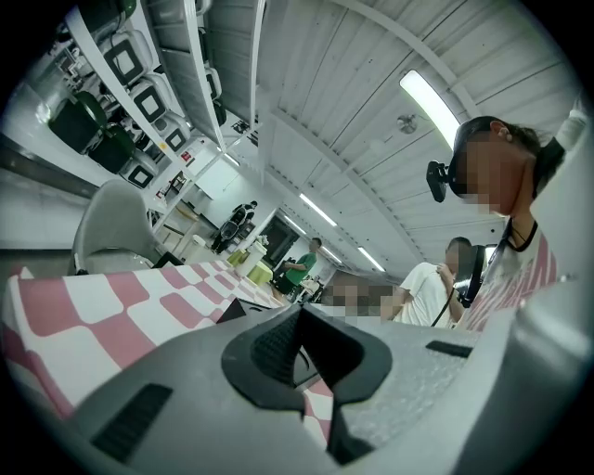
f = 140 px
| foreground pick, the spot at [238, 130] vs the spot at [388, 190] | the spot at [388, 190] |
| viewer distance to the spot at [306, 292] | 4.53 m |
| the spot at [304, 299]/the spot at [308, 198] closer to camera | the spot at [308, 198] |
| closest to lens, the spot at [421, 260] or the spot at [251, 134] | the spot at [421, 260] |
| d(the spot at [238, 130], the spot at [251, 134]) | 0.71 m |
